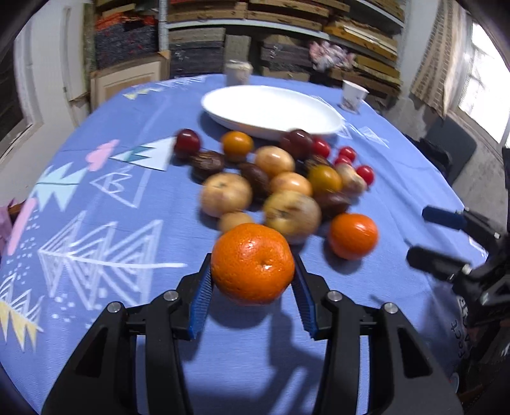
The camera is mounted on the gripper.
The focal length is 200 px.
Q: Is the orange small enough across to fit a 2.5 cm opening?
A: no
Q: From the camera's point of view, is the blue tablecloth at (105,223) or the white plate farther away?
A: The white plate sits farther back.
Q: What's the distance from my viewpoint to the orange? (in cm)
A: 9.1 cm or so.
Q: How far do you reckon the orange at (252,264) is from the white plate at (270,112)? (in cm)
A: Estimated: 34.2 cm.
